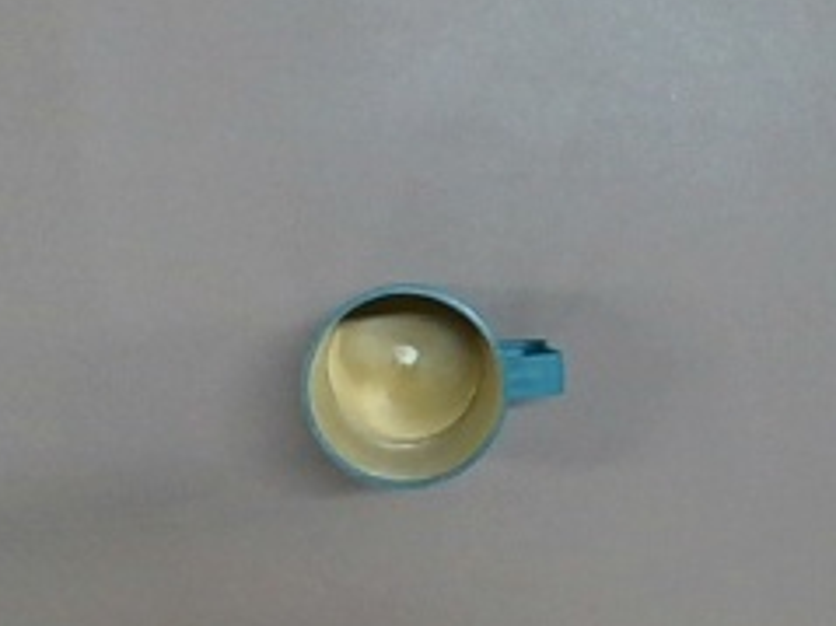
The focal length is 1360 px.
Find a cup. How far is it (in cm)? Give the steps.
Pixel: (411, 379)
Endpoints: (314, 340), (494, 433)
Span in pixels = sqrt((494 - 314)**2 + (433 - 340)**2) = 203 px
Real span ~ 9.2 cm
Distance = focal length * real span / span in pixels = 1360 * 9.2 / 203 = 61.6 cm
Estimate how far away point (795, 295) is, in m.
0.622
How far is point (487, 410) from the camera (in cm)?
59.3
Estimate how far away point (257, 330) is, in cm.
63.2
